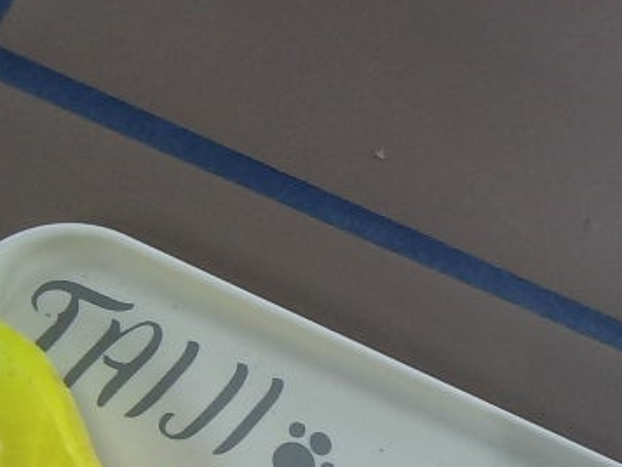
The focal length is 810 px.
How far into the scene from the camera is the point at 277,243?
0.264m

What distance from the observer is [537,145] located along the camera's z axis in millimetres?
282

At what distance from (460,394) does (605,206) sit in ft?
0.290

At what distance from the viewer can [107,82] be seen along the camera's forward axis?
0.872 feet

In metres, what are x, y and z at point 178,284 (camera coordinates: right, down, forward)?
(-0.040, 0.016, 0.253)

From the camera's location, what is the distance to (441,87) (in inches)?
11.05

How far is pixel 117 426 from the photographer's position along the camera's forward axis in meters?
0.246

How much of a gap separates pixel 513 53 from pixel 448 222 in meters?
0.067

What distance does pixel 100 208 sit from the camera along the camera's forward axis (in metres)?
0.259

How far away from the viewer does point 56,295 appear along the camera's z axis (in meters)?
0.250

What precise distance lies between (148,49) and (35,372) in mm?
108

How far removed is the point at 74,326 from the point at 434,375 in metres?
0.113

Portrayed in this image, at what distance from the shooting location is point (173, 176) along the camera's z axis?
10.37 inches

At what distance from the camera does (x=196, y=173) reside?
10.41 inches

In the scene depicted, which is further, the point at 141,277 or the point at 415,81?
the point at 415,81

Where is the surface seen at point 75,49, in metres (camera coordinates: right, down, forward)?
(-0.072, -0.057, 0.266)

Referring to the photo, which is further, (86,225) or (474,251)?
(474,251)

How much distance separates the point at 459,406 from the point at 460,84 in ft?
0.364

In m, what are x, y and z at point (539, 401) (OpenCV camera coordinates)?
(0.077, 0.057, 0.266)

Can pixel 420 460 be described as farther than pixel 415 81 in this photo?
No
